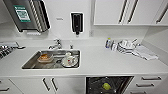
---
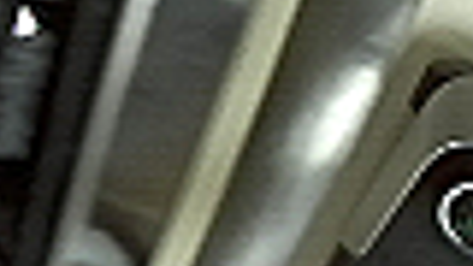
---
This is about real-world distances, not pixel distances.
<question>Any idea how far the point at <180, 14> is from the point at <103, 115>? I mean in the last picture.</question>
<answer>About 4 cm, straight-line.</answer>
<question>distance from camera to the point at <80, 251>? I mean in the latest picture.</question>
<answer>About 18 cm.</answer>
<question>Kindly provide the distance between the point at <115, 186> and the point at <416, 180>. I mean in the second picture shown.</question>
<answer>It comes to 29 cm.</answer>
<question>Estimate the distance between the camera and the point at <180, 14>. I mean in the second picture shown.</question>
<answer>Estimated at 15 cm.</answer>
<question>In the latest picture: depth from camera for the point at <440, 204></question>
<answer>Around 39 cm.</answer>
